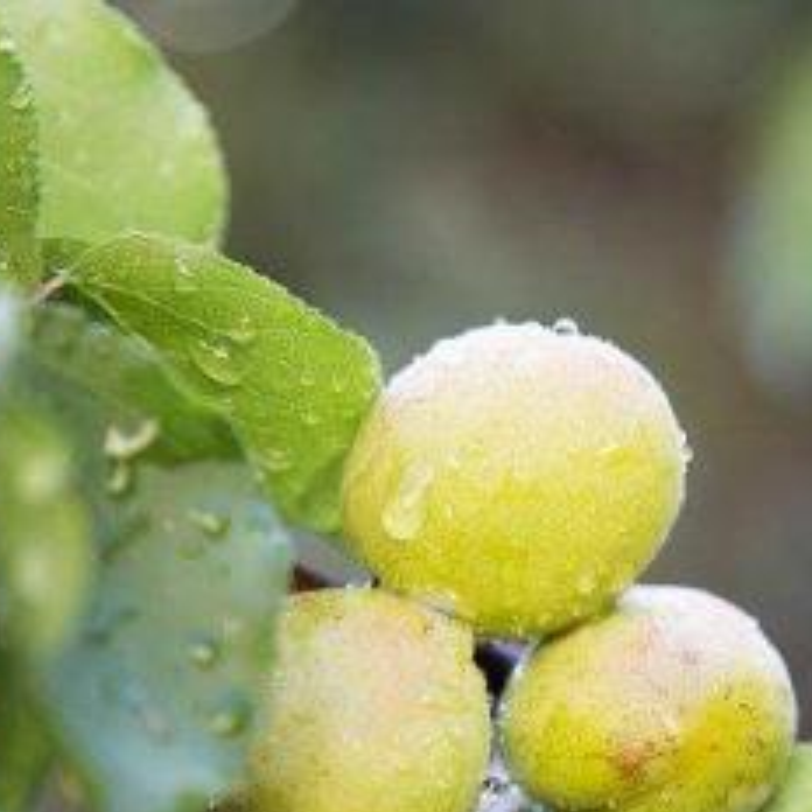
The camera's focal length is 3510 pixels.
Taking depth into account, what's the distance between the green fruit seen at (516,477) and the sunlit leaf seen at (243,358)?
3.1 cm

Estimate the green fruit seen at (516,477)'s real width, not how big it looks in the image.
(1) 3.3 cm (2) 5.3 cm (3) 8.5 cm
(1) 3.3 cm

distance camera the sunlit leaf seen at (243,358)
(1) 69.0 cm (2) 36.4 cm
(2) 36.4 cm

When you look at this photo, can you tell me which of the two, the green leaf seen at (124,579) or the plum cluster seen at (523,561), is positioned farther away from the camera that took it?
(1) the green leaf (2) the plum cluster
(2) the plum cluster

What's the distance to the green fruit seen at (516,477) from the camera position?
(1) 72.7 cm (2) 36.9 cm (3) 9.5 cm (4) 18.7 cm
(2) 36.9 cm

